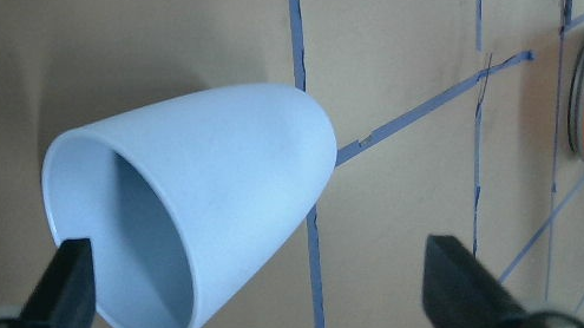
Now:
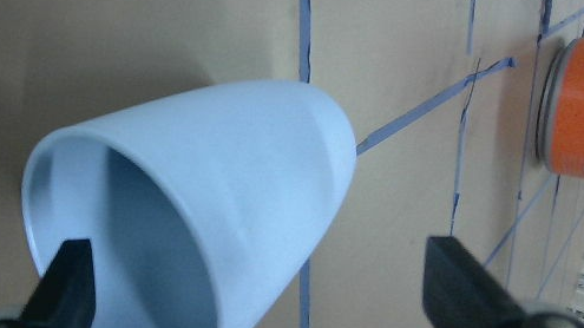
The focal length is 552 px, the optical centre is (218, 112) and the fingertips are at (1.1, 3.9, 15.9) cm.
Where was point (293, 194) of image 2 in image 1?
[266, 191]
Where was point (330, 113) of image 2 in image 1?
[309, 112]
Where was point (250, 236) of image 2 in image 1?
[226, 227]
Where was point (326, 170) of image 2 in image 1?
[297, 170]
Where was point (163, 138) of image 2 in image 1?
[154, 140]
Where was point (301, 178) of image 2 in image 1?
[273, 178]
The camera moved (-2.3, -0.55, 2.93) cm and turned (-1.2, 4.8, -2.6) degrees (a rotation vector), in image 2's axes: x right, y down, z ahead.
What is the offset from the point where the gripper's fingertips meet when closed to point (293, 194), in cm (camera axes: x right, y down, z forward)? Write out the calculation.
Same point in image 1: (266, 191)
Lens distortion: small
With the camera's turn undone = (266, 191) rotated by (1.2, -4.8, 2.6) degrees = (216, 180)
Shift in x = 216 − 293 = -77 px
Pixels from centre = 216 − 218 = -2 px
Depth = (focal length × move right − pixels from centre × move ahead) / shift = (552 × (-2.3) − (-2) × 2.93) / (-77) = (-1269.6 − (-5.86)) / (-77) = -1263.74 / (-77) = 16.4 cm
Right of the camera = (x − centre x) × depth / focal length = (293 − 218) × 16.4 / 552 = 2.2 cm
Down from the camera = (y − centre y) × depth / focal length = (194 − 112) × 16.4 / 552 = 2.4 cm
From the fingertips = (right, down, depth) − fingertips = (2.2, 2.4, 16.4) − (1.1, 3.9, 15.9) = (1.1, -1.5, 0.5) cm
Between the fingers? maybe
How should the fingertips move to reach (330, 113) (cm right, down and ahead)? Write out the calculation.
Same point in image 1: (309, 112)
Lens distortion: small
With the camera's turn undone = (309, 112) rotated by (1.2, -4.8, 2.6) degrees = (262, 104)
Shift in x = 262 − 330 = -68 px
Pixels from centre = 262 − 218 = 44 px
Depth = (focal length × move right − pixels from centre × move ahead) / shift = (552 × (-2.3) − 44 × 2.93) / (-68) = (-1269.6 − 128.92) / (-68) = -1398.52 / (-68) = 20.6 cm
Right of the camera = (x − centre x) × depth / focal length = (330 − 218) × 20.6 / 552 = 4.2 cm
Down from the camera = (y − centre y) × depth / focal length = (113 − 112) × 20.6 / 552 = 0.0 cm
From the fingertips = (right, down, depth) − fingertips = (4.2, 0.0, 20.6) − (1.1, 3.9, 15.9) = (3.1, -3.9, 4.7) cm
Between the fingers? no
